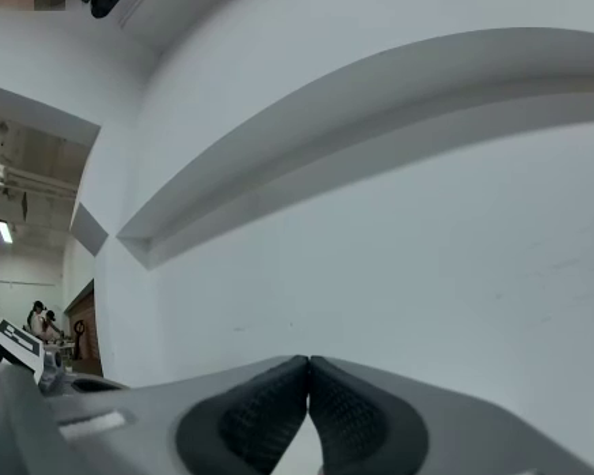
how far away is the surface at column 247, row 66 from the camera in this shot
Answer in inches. 18.8 in.
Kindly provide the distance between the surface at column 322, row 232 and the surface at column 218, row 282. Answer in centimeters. 36.3 cm.
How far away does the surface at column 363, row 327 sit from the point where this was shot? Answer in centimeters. 38.3 cm.
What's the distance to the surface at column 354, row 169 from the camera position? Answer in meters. 0.458 m.
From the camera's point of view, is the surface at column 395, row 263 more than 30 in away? Nope.
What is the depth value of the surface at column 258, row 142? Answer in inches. 19.4 in.
